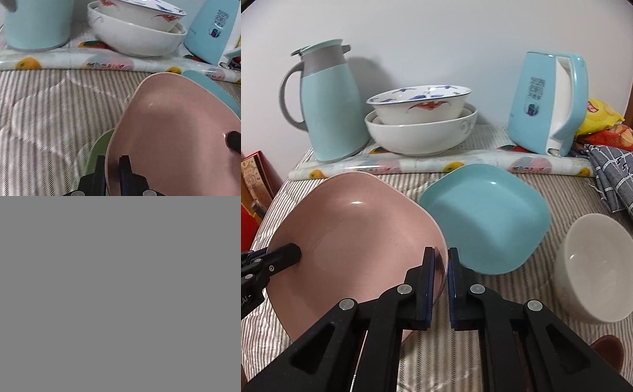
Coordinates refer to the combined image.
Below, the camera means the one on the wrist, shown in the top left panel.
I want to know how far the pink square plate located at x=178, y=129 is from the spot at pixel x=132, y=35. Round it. ~16 centimeters
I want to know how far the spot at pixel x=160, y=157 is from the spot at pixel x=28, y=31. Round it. ~26 centimeters
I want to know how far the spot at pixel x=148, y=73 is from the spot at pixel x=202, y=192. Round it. ~22 centimeters
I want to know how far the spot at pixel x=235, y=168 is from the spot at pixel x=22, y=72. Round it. ~30 centimeters
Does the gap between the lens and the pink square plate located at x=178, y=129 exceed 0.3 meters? No
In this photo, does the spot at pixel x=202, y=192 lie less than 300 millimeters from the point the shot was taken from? Yes
